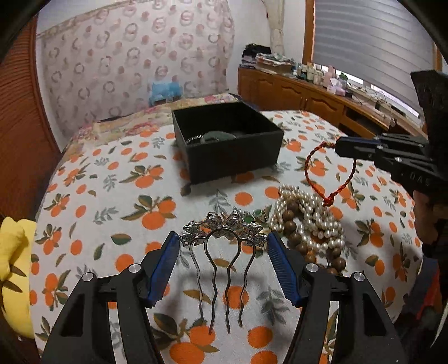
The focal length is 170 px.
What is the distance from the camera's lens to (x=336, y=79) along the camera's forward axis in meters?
0.981

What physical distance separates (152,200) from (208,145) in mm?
92

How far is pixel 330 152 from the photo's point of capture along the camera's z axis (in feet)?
0.933

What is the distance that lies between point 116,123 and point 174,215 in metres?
1.275

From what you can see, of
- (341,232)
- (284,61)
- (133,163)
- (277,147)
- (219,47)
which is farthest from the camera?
(219,47)

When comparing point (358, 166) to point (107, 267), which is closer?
point (107, 267)

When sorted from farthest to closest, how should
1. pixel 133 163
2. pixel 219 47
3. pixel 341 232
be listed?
pixel 219 47
pixel 133 163
pixel 341 232

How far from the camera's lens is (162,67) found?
1505mm

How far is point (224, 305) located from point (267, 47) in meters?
2.404

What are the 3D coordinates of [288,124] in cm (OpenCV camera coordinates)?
(14.5, -14.9, 35.1)

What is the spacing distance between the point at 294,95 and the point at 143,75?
1.619m

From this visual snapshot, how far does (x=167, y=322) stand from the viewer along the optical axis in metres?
0.104

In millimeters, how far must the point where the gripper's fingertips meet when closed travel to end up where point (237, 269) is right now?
39

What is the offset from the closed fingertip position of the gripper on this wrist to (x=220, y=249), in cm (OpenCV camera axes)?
(-0.4, 2.1, 2.5)

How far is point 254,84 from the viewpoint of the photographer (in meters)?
1.764

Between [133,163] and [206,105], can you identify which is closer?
[133,163]

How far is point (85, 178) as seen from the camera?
219mm

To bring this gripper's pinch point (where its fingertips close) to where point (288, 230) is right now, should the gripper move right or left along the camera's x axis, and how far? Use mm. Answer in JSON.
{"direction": "right", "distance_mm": 66}

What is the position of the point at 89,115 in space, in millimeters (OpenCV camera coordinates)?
(-1552, -871, 1404)

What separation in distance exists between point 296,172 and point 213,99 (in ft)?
4.321

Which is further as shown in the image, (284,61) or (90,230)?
(284,61)

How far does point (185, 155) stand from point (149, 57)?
199.5cm

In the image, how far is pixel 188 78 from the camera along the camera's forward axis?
5.623 ft

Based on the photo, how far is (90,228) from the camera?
0.159m

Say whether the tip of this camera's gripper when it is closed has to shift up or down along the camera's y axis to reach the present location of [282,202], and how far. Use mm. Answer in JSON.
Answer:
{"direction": "up", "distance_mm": 21}

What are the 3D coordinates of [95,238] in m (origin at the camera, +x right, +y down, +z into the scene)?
(-0.146, 0.055, 0.151)

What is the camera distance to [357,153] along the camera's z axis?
122 mm
